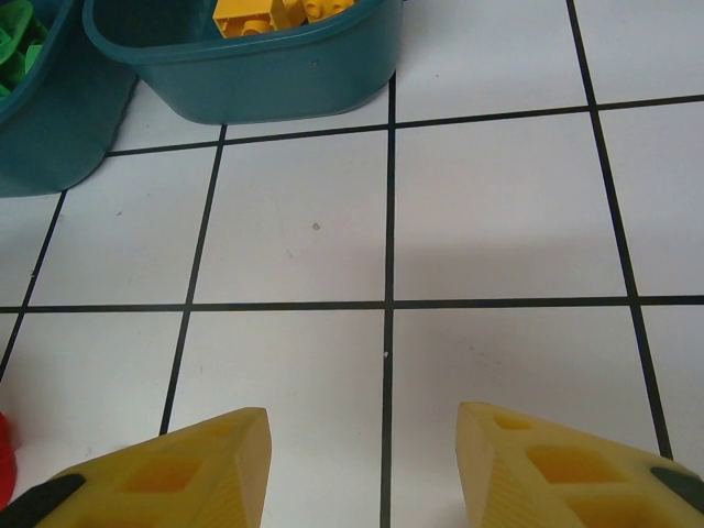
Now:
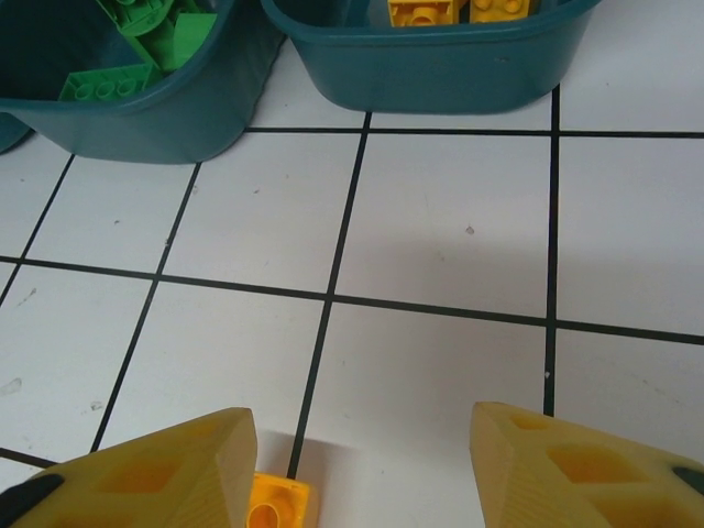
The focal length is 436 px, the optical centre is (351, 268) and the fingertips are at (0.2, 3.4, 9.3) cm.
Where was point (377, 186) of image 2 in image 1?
[232, 195]
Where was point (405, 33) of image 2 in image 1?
[218, 46]
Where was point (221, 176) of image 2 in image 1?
[85, 202]
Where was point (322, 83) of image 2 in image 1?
[170, 101]
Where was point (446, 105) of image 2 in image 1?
[288, 109]
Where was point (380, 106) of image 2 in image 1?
[231, 117]
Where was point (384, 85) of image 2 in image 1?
[225, 97]
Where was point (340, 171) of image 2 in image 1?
[198, 184]
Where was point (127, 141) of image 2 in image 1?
out of view
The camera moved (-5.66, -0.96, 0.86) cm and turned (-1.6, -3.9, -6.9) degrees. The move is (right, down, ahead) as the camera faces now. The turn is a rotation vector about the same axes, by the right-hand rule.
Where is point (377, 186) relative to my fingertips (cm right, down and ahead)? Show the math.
Match in image 1: (232, 195)
Lens distortion: small
With the camera's turn undone = (232, 195) rotated by (1.6, 3.9, 6.9) degrees = (273, 172)
Parallax in x = 273 − 377 = -104 px
Pixels from centre = 273 − 351 = -78 px
Depth = (focal length × move right − pixels from centre × move ahead) / parallax = (436 × (-5.66) − (-78) × 0.86) / (-104) = (-2467.76 − (-67.08)) / (-104) = -2400.68 / (-104) = 23.1 cm
Right of the camera = (x − centre x) × depth / focal length = (377 − 351) × 23.1 / 436 = 1.4 cm
Down from the camera = (y − centre y) × depth / focal length = (186 − 268) × 23.1 / 436 = -4.3 cm
Offset = (right, down, depth) − fingertips = (1.4, -4.3, 23.1) − (0.2, 3.4, 9.3) = (1.2, -7.7, 13.8) cm
If I closed now, would that point be between the fingertips? no
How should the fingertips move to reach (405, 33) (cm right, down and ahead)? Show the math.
Match in image 1: (218, 46)
Lens distortion: small
With the camera's turn undone = (218, 46) rotated by (1.6, 3.9, 6.9) degrees = (276, 22)
Parallax in x = 276 − 405 = -129 px
Pixels from centre = 276 − 351 = -75 px
Depth = (focal length × move right − pixels from centre × move ahead) / parallax = (436 × (-5.66) − (-75) × 0.86) / (-129) = (-2467.76 − (-64.5)) / (-129) = -2403.26 / (-129) = 18.6 cm
Right of the camera = (x − centre x) × depth / focal length = (405 − 351) × 18.6 / 436 = 2.3 cm
Down from the camera = (y − centre y) × depth / focal length = (33 − 268) × 18.6 / 436 = -10.0 cm
Offset = (right, down, depth) − fingertips = (2.3, -10.0, 18.6) − (0.2, 3.4, 9.3) = (2.1, -13.4, 9.3) cm
If I closed now, would that point be between the fingertips? no
